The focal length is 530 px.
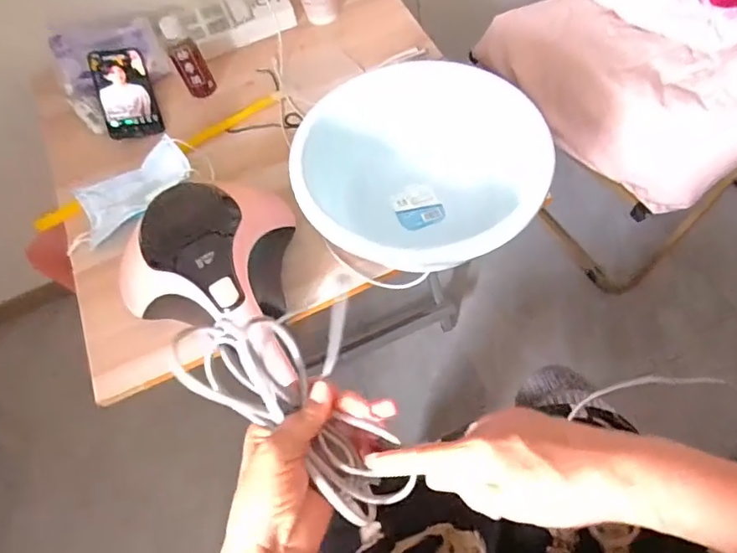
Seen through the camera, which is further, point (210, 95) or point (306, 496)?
point (210, 95)

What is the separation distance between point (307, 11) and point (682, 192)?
661 millimetres

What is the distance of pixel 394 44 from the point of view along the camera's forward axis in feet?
2.81

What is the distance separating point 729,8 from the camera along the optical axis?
2.751 ft

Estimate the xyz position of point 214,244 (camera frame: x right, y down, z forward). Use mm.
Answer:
(-159, -33, 567)

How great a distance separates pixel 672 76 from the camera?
0.87m

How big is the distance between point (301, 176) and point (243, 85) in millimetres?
347

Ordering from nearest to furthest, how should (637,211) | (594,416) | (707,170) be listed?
(594,416)
(707,170)
(637,211)

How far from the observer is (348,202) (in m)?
0.67

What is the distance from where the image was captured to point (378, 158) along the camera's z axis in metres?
0.68

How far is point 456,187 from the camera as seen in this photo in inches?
26.85

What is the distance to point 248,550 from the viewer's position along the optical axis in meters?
0.33

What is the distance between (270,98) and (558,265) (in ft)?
2.44

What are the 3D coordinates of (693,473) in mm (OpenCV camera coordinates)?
(186, 113, 294)

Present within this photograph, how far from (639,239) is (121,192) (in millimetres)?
1128

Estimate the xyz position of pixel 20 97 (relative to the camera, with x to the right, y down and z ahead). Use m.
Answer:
(-0.882, -0.455, 1.423)

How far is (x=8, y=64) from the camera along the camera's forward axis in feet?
4.51

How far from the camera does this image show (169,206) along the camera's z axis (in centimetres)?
60.1

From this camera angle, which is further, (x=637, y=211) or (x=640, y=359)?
(x=640, y=359)

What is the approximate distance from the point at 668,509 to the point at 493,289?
0.96 m

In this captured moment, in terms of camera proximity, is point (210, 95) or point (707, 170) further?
point (210, 95)

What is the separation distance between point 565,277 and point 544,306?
8.7cm

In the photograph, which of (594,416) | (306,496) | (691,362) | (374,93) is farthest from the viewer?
(691,362)
